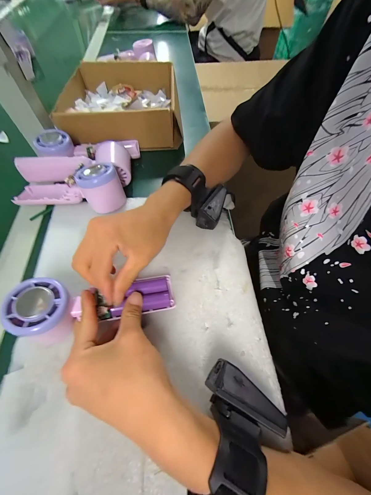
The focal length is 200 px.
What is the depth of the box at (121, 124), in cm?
42.2
